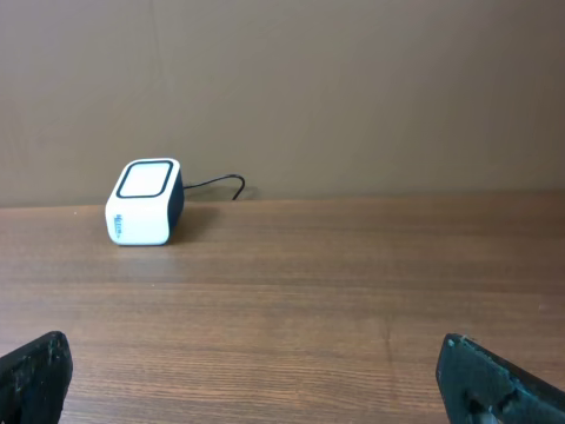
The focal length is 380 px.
> Is the scanner near x=143, y=203 or is the spot at pixel x=245, y=408 the farther one from the camera?
the scanner near x=143, y=203
> Range to the spot at pixel x=406, y=86? (Unit: cm)
55.2 cm
> Is the spot at pixel x=54, y=250 at less than 100 cm from the camera? Return a boolean.
true
> Depth to the spot at pixel x=68, y=121, please. (Unit: cm)
60.0 cm
> The spot at pixel x=245, y=408 to the scanner near x=143, y=203, how far? (Unit: cm)
30.8 cm
> Looking at this photo, what's the depth of the spot at pixel x=48, y=73? (Unit: cm)
56.6 cm
> What's the distance from my viewpoint to the spot at pixel x=97, y=21? (Unit: cm)
52.9 cm
